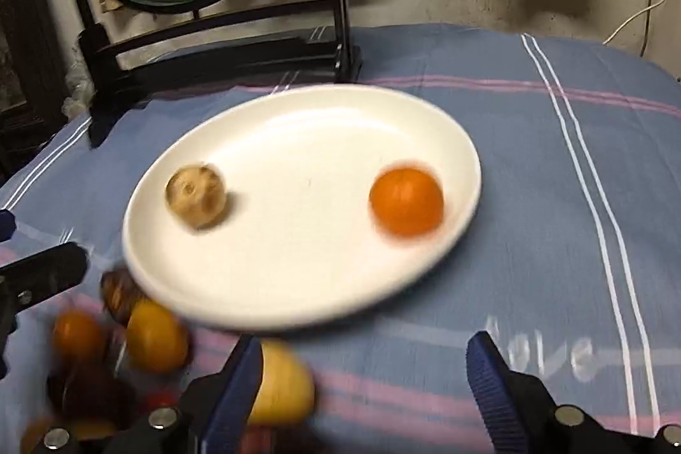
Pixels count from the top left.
[request] Scanning the picture right to left like Arabic text, which would you reach first, the yellow-brown speckled fruit at (196, 196) or the orange at (405, 201)?
[reply] the orange
[request] After a horizontal flip of this frame, like a selfie preview, where would the yellow-brown speckled fruit at (196, 196) appear: left or right?
[reply] right
